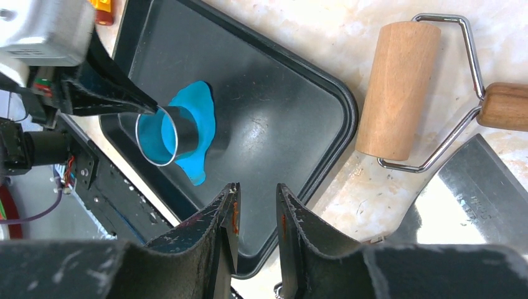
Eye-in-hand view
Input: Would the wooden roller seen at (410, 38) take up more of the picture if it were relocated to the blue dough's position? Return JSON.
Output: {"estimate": "no"}
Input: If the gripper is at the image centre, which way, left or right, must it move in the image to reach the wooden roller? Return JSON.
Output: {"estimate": "right"}
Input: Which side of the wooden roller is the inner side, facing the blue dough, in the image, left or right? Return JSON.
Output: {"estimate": "left"}
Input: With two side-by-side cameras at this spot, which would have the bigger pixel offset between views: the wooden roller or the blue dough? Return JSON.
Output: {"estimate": "the wooden roller"}
